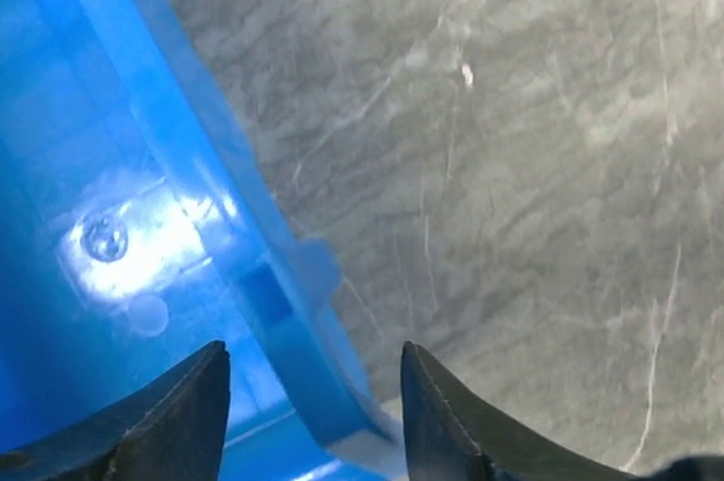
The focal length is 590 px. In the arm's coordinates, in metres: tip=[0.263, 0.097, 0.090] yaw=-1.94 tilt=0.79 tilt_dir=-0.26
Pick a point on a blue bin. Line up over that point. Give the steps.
Blue bin: pixel (60, 224)
Where the gripper would land: (314, 356)
Error right in the image: about -0.110 m
Error up in the image: about 0.033 m
Image right, in the arm's axes = (cos(yaw), sin(yaw)) = (cos(-1.94), sin(-1.94)) = (-0.361, -0.933)
Image up, in the arm's axes = (-sin(yaw), cos(yaw)) = (0.933, -0.361)
Move = error right * image right + error up * image up = -0.110 * (-0.361, -0.933) + 0.033 * (0.933, -0.361) = (0.070, 0.091) m
Goal = tip + move = (0.263, 0.097) + (0.070, 0.091) = (0.333, 0.188) m
Length of the move = sqrt(0.070^2 + 0.091^2) = 0.115 m
Lined up before the move (within 0.02 m)? 0.115 >= 0.02, so no
